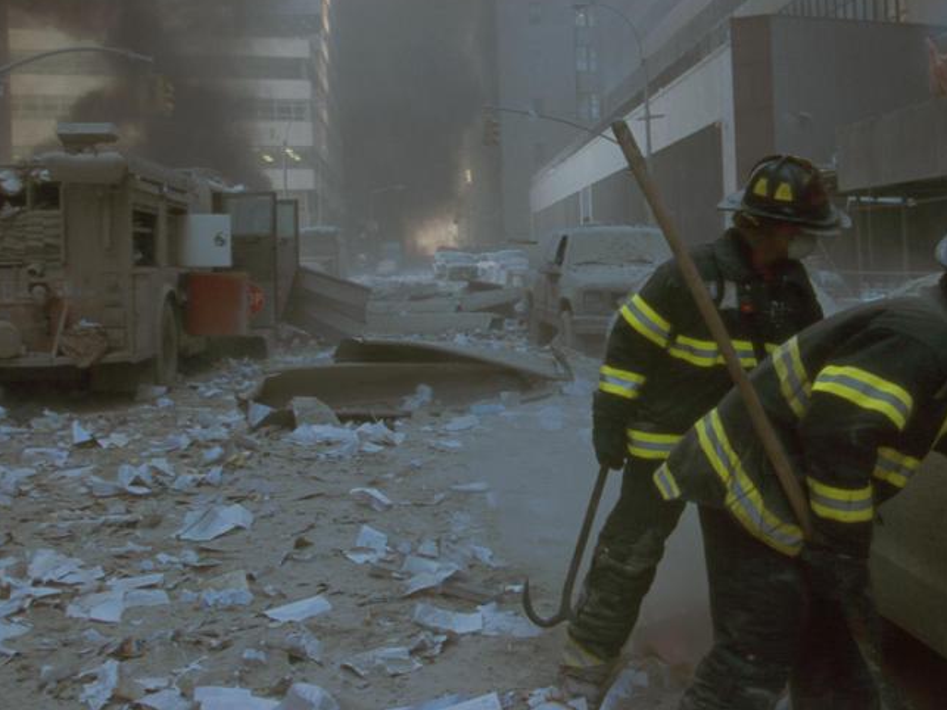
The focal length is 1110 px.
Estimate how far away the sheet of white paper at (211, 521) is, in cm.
581.6
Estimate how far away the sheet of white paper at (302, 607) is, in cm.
446.5
